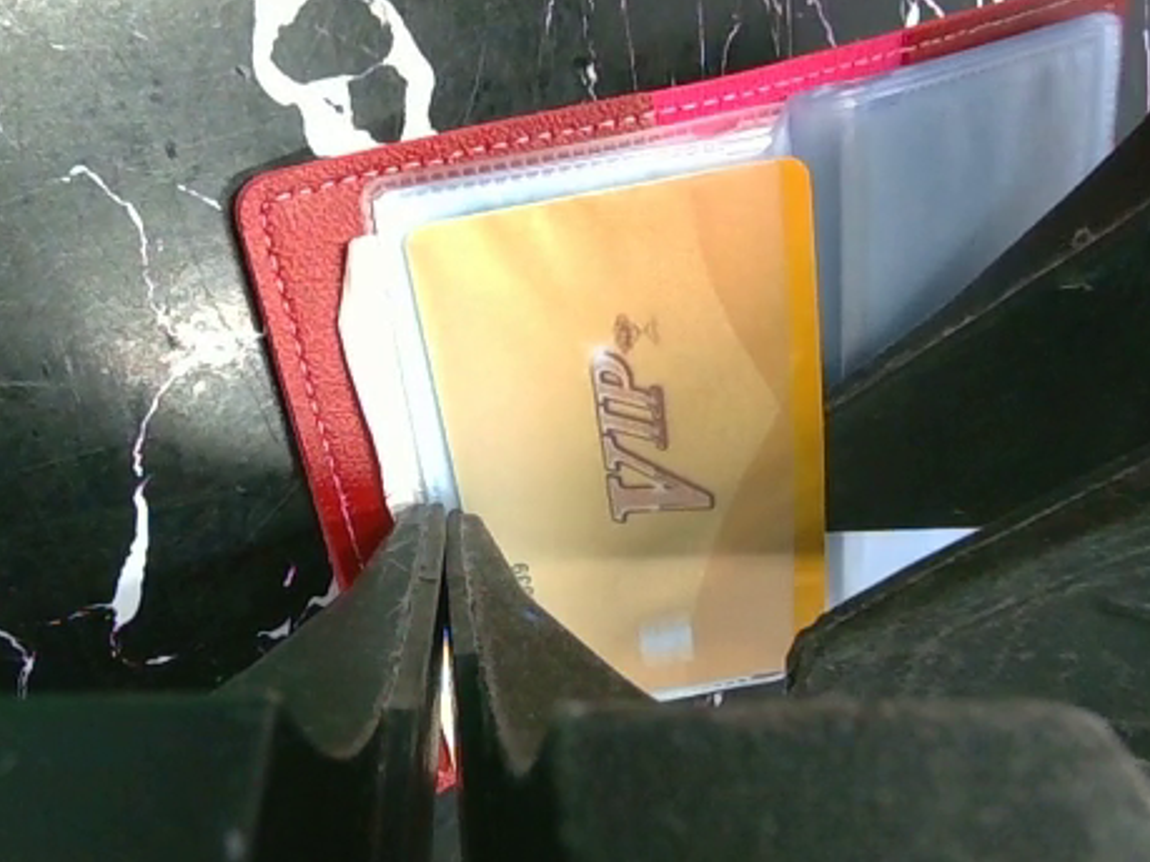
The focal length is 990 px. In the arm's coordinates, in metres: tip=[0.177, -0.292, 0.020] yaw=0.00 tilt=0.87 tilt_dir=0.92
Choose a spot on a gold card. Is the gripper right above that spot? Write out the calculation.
Gold card: at (620, 337)
Going straight down, the gripper lands at: (421, 523)
Gap right in the image ≈ 0.016 m
Gap up in the image ≈ 0.031 m
Image right, in the arm's axes = (cos(yaw), sin(yaw)) = (cos(0.00), sin(0.00)) = (1.000, 0.000)
Image up, in the arm's axes = (-sin(yaw), cos(yaw)) = (0.000, 1.000)
Move = gap right * image right + gap up * image up = 0.016 * (1.000, 0.000) + 0.031 * (0.000, 1.000) = (0.016, 0.031) m
Goal = tip + move = (0.177, -0.292) + (0.016, 0.031) = (0.193, -0.261) m
Distance to move = sqrt(0.016^2 + 0.031^2) = 0.035 m
Lined up (within 0.02 m)? 0.035 >= 0.02, so no
